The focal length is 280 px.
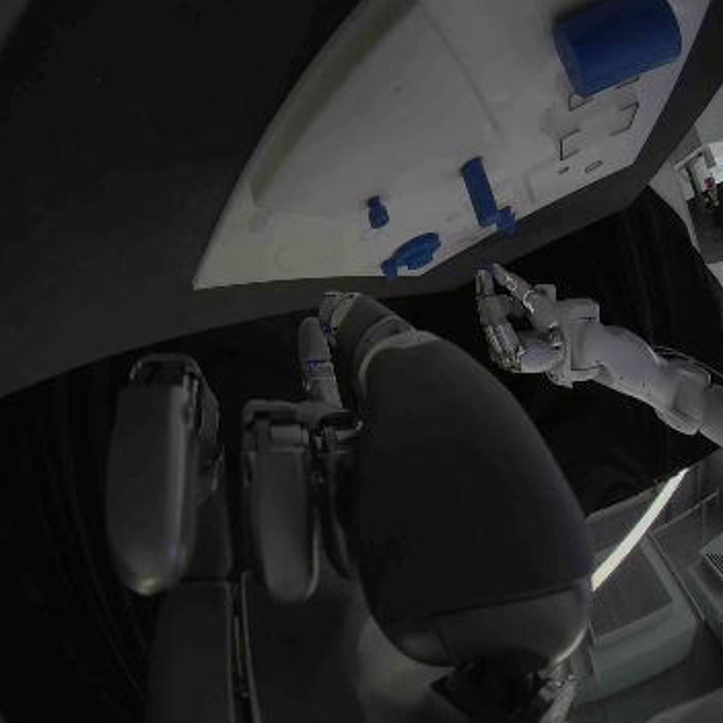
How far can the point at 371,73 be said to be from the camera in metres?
0.08

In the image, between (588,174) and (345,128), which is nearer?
(345,128)

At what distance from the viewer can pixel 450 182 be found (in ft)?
0.59

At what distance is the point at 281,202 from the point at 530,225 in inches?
17.88

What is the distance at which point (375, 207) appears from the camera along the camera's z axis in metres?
0.17

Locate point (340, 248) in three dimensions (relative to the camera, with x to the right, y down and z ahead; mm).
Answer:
(-20, -86, 255)

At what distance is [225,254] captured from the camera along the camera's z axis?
0.577 ft

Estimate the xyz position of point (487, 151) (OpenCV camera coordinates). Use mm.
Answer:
(81, -113, 153)

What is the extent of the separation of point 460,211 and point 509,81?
16.2 cm

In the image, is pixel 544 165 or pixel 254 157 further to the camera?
pixel 544 165

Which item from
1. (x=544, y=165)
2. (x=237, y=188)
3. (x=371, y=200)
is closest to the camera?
(x=237, y=188)

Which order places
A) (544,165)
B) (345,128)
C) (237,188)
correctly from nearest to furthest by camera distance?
(345,128), (237,188), (544,165)

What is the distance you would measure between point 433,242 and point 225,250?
8.94 inches

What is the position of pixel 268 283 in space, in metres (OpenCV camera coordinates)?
(-0.091, -0.062, 0.261)

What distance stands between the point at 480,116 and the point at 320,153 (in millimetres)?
89

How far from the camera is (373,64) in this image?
77mm

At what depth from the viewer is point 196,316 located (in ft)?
0.81

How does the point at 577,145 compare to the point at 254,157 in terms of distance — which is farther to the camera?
the point at 577,145

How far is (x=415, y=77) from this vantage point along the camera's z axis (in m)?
0.09

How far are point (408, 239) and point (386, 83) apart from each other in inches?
8.79

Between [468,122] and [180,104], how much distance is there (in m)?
0.14

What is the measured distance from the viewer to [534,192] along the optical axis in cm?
26.9

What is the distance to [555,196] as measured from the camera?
0.30 metres
